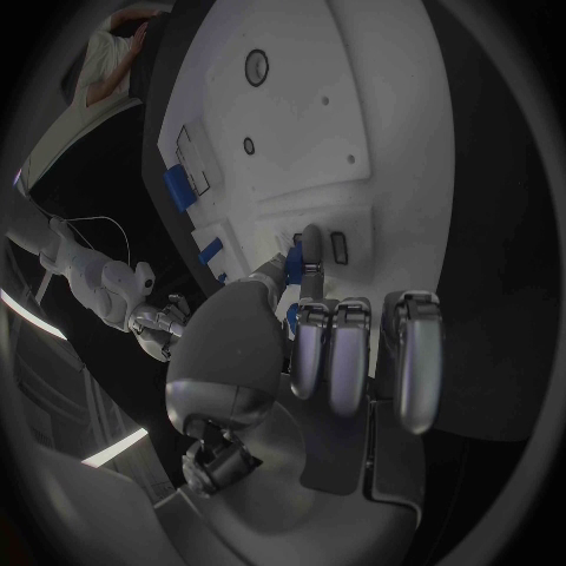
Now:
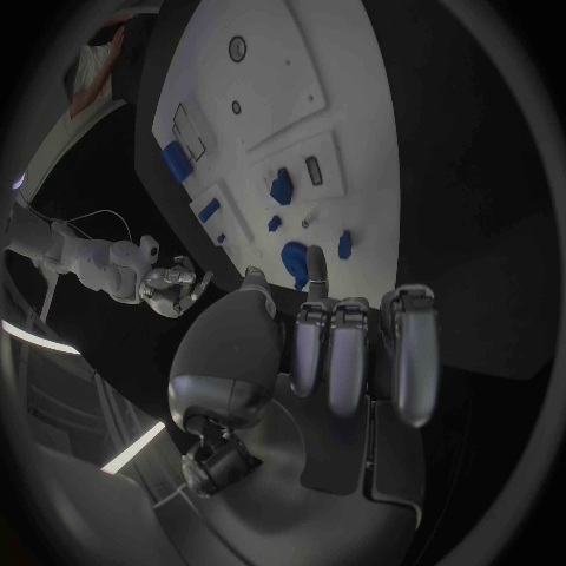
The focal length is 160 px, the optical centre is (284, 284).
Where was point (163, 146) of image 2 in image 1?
[168, 166]
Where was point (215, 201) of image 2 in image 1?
[218, 240]
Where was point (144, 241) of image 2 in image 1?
[139, 269]
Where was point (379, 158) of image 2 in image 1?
[420, 251]
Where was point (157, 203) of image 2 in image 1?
[161, 217]
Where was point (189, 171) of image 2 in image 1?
[193, 200]
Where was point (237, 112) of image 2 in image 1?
[250, 152]
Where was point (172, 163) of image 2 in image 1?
[174, 190]
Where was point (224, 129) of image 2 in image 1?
[233, 166]
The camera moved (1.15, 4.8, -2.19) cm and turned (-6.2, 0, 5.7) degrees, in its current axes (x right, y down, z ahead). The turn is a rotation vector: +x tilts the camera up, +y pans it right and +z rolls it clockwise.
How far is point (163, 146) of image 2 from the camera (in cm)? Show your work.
In image 1: (168, 166)
Lens distortion: too large to triangulate
Depth by eye ≈ 22.8 cm
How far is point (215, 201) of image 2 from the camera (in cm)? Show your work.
In image 1: (218, 240)
Lens distortion: too large to triangulate
Depth by eye ≈ 24.2 cm
